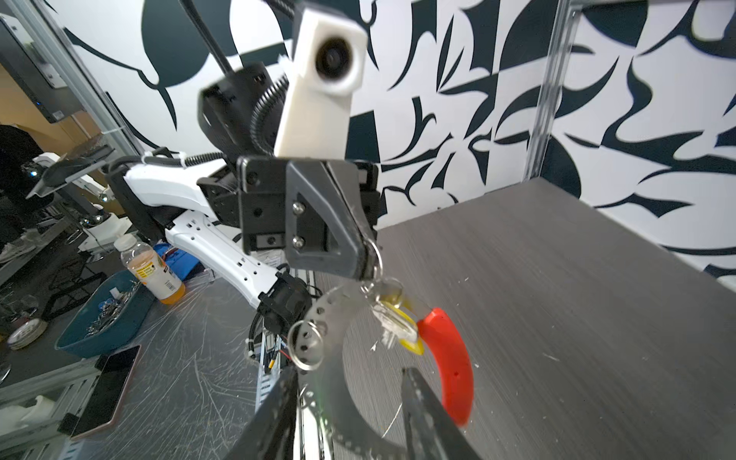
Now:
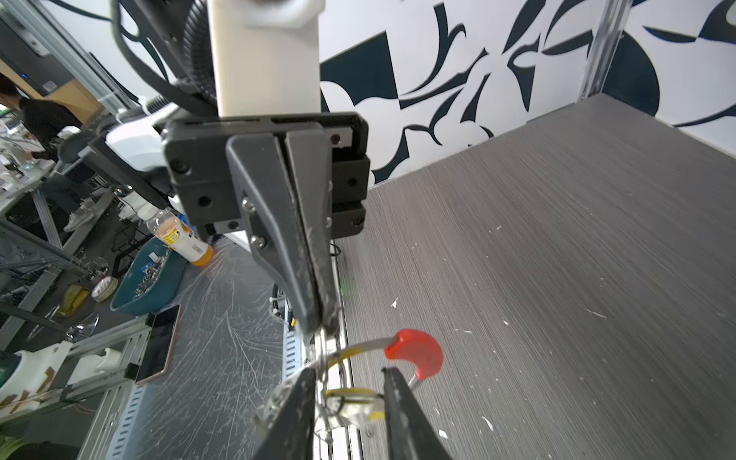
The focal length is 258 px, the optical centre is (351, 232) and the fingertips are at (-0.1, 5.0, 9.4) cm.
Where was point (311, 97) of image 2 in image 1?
[339, 147]
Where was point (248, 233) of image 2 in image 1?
[293, 234]
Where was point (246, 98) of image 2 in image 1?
[302, 146]
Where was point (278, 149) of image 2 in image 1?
[324, 169]
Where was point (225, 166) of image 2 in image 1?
[283, 181]
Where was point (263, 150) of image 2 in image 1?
[315, 168]
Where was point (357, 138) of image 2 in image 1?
[370, 178]
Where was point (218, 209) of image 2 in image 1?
[267, 219]
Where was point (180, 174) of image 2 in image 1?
[250, 184]
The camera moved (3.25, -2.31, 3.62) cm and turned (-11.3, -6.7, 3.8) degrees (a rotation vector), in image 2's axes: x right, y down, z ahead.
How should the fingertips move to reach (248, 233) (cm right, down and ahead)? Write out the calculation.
In image 1: (293, 234)
Lens distortion: small
With the camera's turn undone = (293, 234) rotated by (11.3, 6.7, -3.8) degrees = (322, 186)
Disparity in x = 322 - 248 = 74 px
Pixels from centre = 322 - 351 = -29 px
Depth = (focal length × move right - pixels from centre × move ahead) / disparity = (258 × 3.25 - (-29) × 3.62) / 74 = (838.5 - (-104.98)) / 74 = 943.48 / 74 = 12.7 cm
Right of the camera = (x - centre x) × depth / focal length = (248 - 351) × 12.7 / 258 = -5.1 cm
Down from the camera = (y - centre y) × depth / focal length = (233 - 232) × 12.7 / 258 = 0.0 cm
From the fingertips = (right, down, depth) - fingertips = (-5.1, 0.0, 12.7) - (-0.1, 5.0, 9.4) = (-5.0, -5.0, 3.3) cm
Between the fingers? no
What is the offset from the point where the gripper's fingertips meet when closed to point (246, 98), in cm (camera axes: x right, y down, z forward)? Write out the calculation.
In image 1: (302, 146)
Lens distortion: small
With the camera's turn undone = (302, 146) rotated by (11.3, 6.7, -3.8) degrees = (322, 90)
Disparity in x = 322 - 246 = 76 px
Pixels from centre = 322 - 351 = -29 px
Depth = (focal length × move right - pixels from centre × move ahead) / disparity = (258 × 3.25 - (-29) × 3.62) / 76 = (838.5 - (-104.98)) / 76 = 943.48 / 76 = 12.4 cm
Right of the camera ≈ -5.0 cm
Down from the camera ≈ -6.0 cm
From the fingertips = (right, down, depth) - fingertips = (-5.0, -6.0, 12.4) - (-0.1, 5.0, 9.4) = (-4.9, -11.0, 3.0) cm
Between the fingers? no
